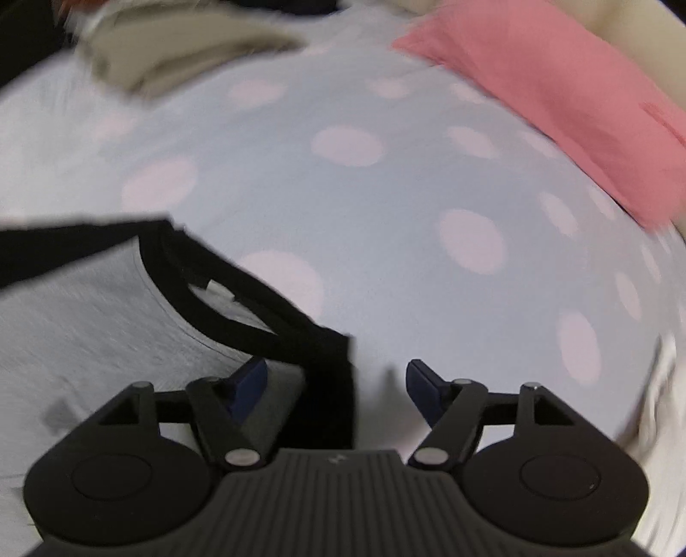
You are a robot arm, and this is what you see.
dist the pink pillow near (558, 99) to the spot at pixel (522, 425), in centimetres? No need to be exact. 65 centimetres.
which one closer to camera, the pink pillow near (558, 99) or the spot at pixel (242, 401)? The spot at pixel (242, 401).
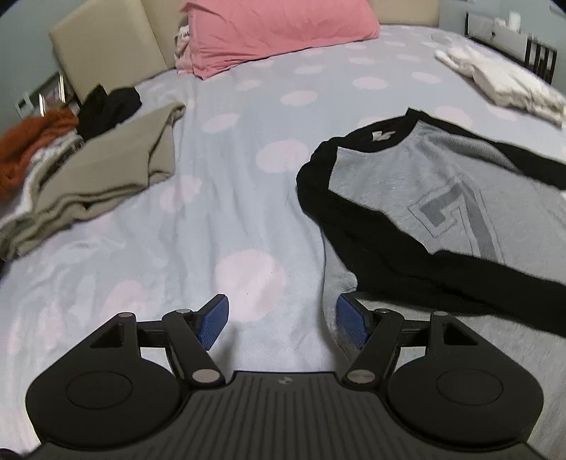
dist the spot at pixel (200, 130) to the dotted bedsheet near (212, 170), in centimetres? No need to be exact. 14 centimetres.
which one closer to camera, the pink pillow near (279, 32) or the spot at pixel (200, 130)? The spot at pixel (200, 130).
